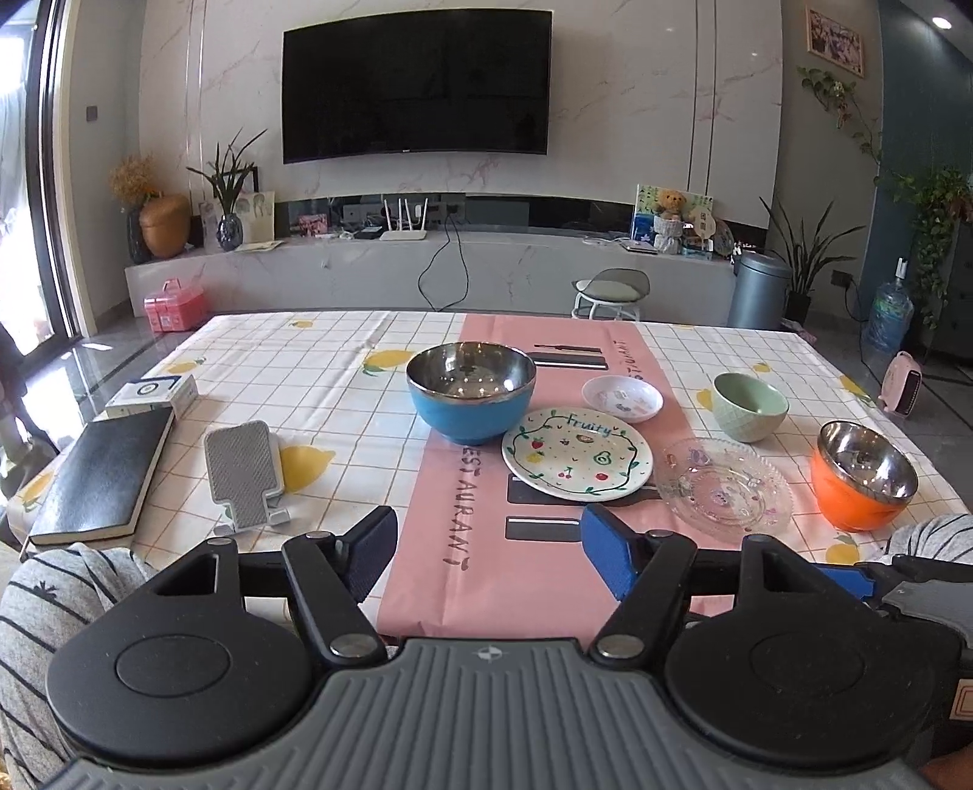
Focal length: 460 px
To tow the box at x=163, y=391 further from the centre of the photo, which side of it should the rope be tied to, left or right? Left.
Which side of centre, right or left, is the only one the box at x=163, y=391 is absent from? Right.
Which direction of camera yaw, right or left, would take the green bowl at x=737, y=418 farther from the middle of the image? Left.
